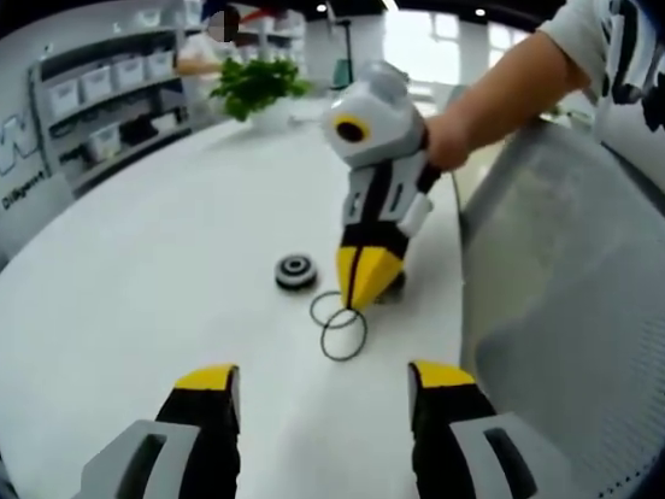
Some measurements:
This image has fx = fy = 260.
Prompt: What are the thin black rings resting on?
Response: A white tabletop

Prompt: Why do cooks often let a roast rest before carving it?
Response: Resting helps the meat hold on to its juices when it is cut.

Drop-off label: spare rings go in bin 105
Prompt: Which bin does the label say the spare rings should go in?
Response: The spare rings should go in bin 105.

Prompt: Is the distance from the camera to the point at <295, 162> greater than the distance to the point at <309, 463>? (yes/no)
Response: yes

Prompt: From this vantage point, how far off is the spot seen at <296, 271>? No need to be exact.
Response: 25 centimeters

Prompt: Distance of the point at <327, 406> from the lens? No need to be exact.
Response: 16 centimeters

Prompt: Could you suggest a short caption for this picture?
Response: Handheld gripper reaching for thin black rings

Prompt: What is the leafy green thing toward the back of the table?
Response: It is a bushy green plant.

